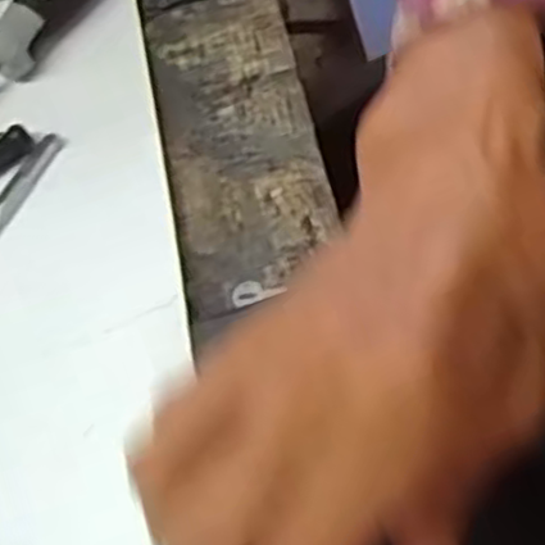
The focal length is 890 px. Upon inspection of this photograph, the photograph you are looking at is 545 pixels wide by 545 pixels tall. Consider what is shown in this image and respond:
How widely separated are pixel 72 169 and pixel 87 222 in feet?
0.079

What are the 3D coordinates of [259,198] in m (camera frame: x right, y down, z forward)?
(-0.004, -0.026, 0.302)

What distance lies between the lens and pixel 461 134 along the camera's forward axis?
213 millimetres

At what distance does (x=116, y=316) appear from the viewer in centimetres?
28.1

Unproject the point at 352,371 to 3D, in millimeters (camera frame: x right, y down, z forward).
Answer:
(16, 19, 177)

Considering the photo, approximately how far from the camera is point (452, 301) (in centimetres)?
18.0

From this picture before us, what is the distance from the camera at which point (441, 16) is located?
23.7cm

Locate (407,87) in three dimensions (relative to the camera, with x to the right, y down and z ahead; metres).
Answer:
(0.037, -0.050, 0.236)

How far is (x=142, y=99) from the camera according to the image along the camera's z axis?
32.7cm

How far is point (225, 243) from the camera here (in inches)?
11.59

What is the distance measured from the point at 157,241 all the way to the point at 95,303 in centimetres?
2.8

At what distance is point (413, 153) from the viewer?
0.220 metres

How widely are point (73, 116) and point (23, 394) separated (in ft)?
0.351

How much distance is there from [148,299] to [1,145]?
85 mm

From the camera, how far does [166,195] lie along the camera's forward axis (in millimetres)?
305

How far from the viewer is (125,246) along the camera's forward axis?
0.971ft

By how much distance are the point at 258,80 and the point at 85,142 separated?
67 millimetres
